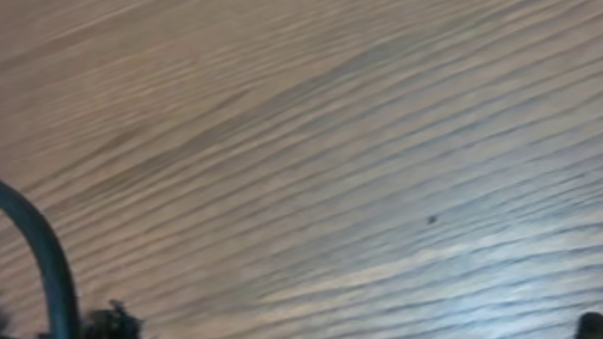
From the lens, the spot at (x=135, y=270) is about 30.6 cm away.
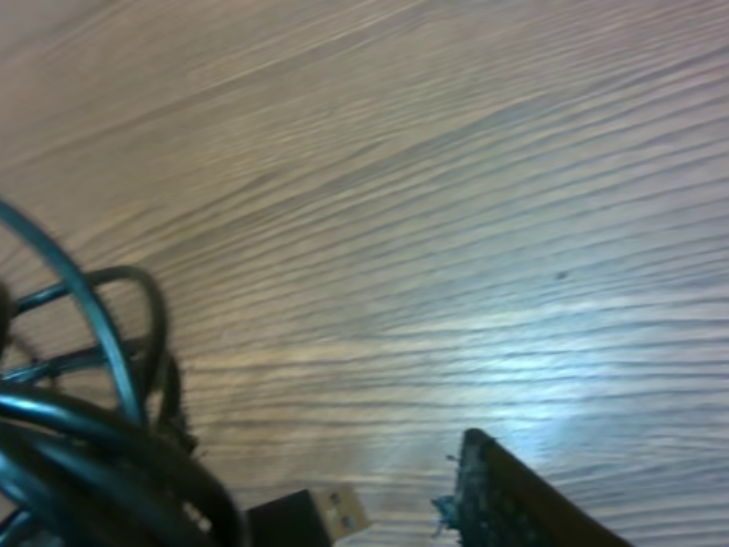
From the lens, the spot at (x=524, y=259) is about 25.4 cm away.
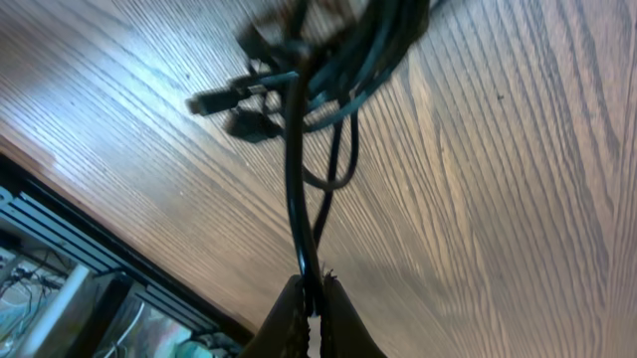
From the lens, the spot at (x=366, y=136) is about 26.1 cm away.
